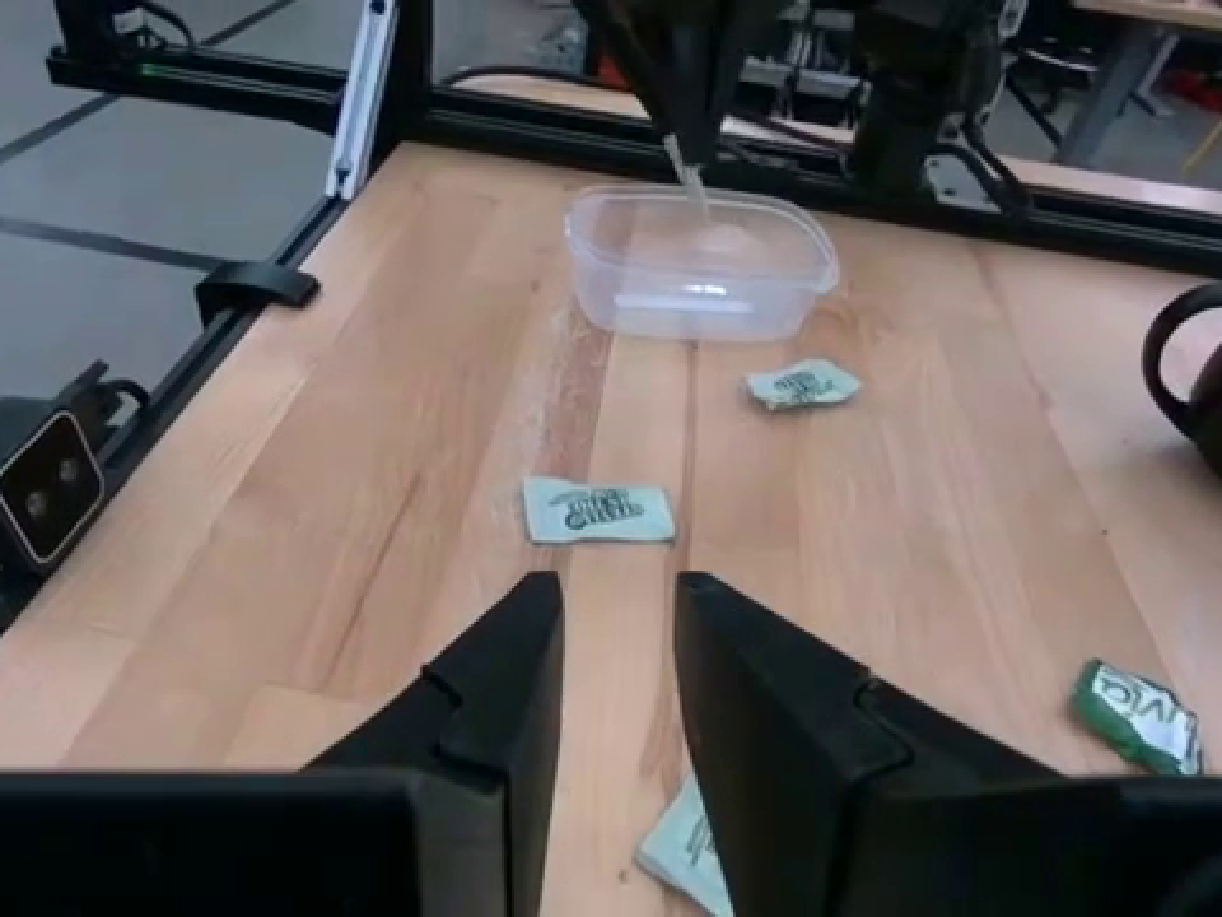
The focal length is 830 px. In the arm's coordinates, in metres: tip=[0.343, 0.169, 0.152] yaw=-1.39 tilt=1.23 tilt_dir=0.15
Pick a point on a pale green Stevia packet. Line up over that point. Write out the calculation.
Pale green Stevia packet: pixel (571, 510)
Spot straight below the gripper: below the image
Offset right in the image ≈ 0.016 m
Offset up in the image ≈ 0.178 m
Image right, in the arm's axes = (cos(yaw), sin(yaw)) = (cos(-1.39), sin(-1.39)) = (0.180, -0.984)
Image up, in the arm's axes = (-sin(yaw), cos(yaw)) = (0.984, 0.180)
Move = offset right × image right + offset up × image up = 0.016 × (0.180, -0.984) + 0.178 × (0.984, 0.180) = (0.178, 0.016) m
Target = tip + move = (0.343, 0.169) + (0.178, 0.016) = (0.521, 0.185) m
Length of the move = √(0.178² + 0.016²) = 0.179 m
Lined up to begin with (within 0.02 m)? 0.179 ≥ 0.02, so no
